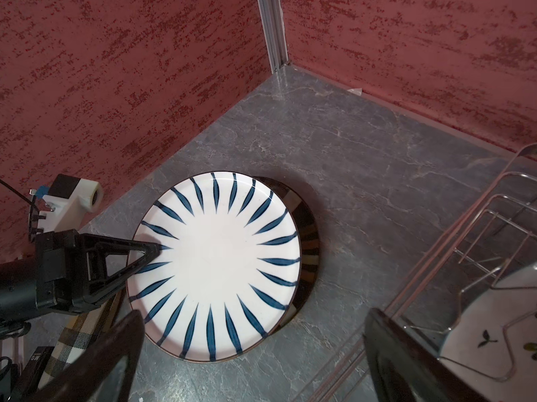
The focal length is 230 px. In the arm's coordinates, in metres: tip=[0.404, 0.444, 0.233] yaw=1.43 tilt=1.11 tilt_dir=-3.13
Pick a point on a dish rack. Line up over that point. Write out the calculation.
Dish rack: at (507, 228)
Where the gripper would land: (300, 351)
Error right in the picture ~ 0.258 m
Error up in the picture ~ 0.110 m
Picture right, in the arm's axes = (cos(yaw), sin(yaw)) = (cos(1.43), sin(1.43)) = (0.140, 0.990)
Picture up, in the arm's axes = (-sin(yaw), cos(yaw)) = (-0.990, 0.140)
Move = error right * picture right + error up * picture up = 0.258 * (0.140, 0.990) + 0.110 * (-0.990, 0.140) = (-0.073, 0.271) m
Goal = tip + move = (0.404, 0.444) + (-0.073, 0.271) = (0.331, 0.715) m
Length of the move = sqrt((-0.073)**2 + 0.271**2) = 0.281 m
Lined up already (within 0.02 m)? 0.281 >= 0.02, so no
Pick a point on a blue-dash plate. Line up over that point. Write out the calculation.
Blue-dash plate: at (212, 295)
Where the gripper would land: (300, 351)
Error right in the picture ~ -0.092 m
Error up in the picture ~ 0.053 m
Picture right, in the arm's axes = (cos(yaw), sin(yaw)) = (cos(1.43), sin(1.43)) = (0.140, 0.990)
Picture up, in the arm's axes = (-sin(yaw), cos(yaw)) = (-0.990, 0.140)
Move = error right * picture right + error up * picture up = -0.092 * (0.140, 0.990) + 0.053 * (-0.990, 0.140) = (-0.065, -0.084) m
Goal = tip + move = (0.404, 0.444) + (-0.065, -0.084) = (0.339, 0.360) m
Length of the move = sqrt((-0.065)**2 + (-0.084)**2) = 0.106 m
Lined up already (within 0.02 m)? 0.106 >= 0.02, so no
